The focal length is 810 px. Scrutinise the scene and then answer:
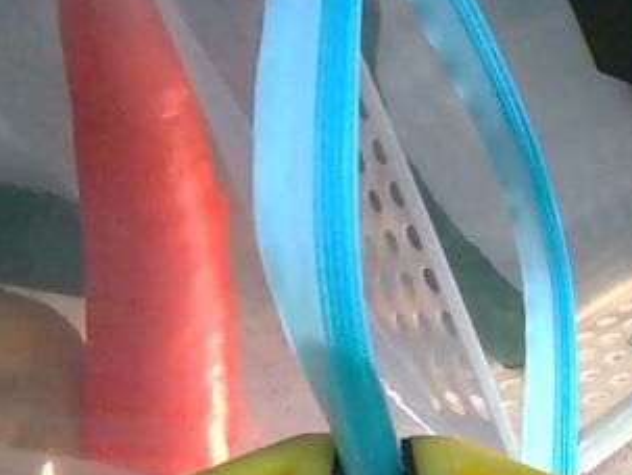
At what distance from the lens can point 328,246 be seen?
0.295 feet

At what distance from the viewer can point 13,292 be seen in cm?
26.8

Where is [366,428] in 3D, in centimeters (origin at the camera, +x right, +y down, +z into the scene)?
(0.5, 2.0, 8.8)

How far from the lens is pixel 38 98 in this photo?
0.278 meters

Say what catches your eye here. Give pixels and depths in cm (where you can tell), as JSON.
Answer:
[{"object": "long red chili", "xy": [138, 244]}, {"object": "light-blue zipper", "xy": [322, 98], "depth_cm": 9.1}]

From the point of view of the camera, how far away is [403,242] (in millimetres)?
242

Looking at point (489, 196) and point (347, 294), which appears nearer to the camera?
point (347, 294)

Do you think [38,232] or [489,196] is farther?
[489,196]

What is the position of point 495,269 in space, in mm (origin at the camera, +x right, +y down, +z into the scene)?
(75, 13, 335)

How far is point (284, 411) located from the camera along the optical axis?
303mm

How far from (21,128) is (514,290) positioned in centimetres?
20.0

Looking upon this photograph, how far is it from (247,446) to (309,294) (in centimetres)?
21.7

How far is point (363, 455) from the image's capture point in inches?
3.45

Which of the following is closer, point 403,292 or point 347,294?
point 347,294

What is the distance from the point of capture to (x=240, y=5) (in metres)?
0.294

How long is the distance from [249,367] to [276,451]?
21.6cm

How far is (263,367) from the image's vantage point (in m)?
0.302

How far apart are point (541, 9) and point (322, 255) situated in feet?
1.080
